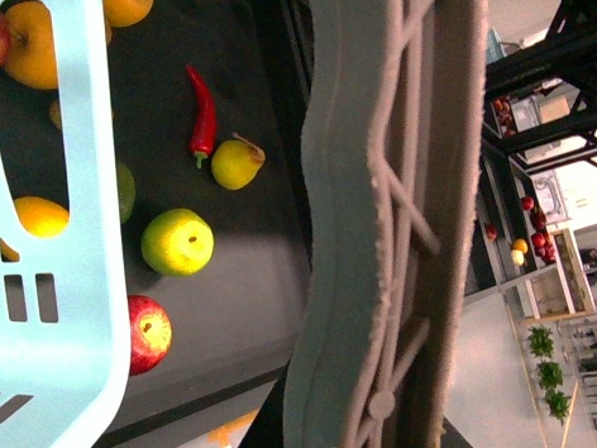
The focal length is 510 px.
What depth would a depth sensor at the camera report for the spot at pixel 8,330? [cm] Depth: 24 cm.
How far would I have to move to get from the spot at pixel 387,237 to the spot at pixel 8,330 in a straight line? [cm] I get 24 cm.
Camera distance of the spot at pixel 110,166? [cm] 23 cm.
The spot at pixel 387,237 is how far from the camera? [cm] Its depth is about 6 cm.
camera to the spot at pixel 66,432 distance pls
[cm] Close to 20 cm.
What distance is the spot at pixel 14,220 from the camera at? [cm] 24 cm, roughly.
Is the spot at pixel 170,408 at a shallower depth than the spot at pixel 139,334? No.
